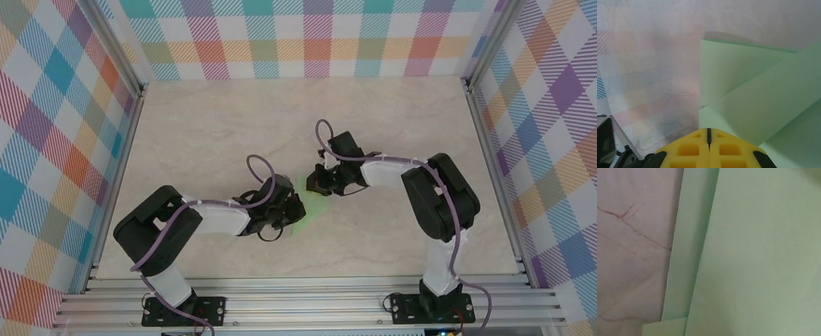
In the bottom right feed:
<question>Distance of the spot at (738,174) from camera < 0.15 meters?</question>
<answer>yes</answer>
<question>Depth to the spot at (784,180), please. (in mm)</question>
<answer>around 95 millimeters</answer>
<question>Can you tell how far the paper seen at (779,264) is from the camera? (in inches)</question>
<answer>around 3.9 inches</answer>
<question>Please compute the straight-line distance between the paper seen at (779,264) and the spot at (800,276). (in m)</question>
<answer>around 0.011 meters</answer>
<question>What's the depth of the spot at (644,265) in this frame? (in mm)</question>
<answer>around 78 millimeters</answer>
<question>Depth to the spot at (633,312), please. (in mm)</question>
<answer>around 77 millimeters</answer>
